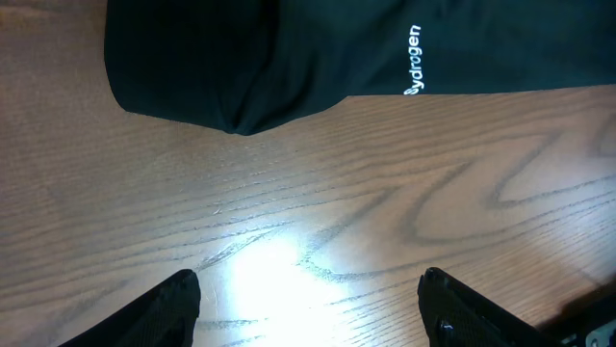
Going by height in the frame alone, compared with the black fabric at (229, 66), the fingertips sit lower.
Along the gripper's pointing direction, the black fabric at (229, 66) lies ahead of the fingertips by 14.9 cm.
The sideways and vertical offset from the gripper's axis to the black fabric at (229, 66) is 5.4 cm left and 4.5 cm up.
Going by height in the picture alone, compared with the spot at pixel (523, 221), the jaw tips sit lower.
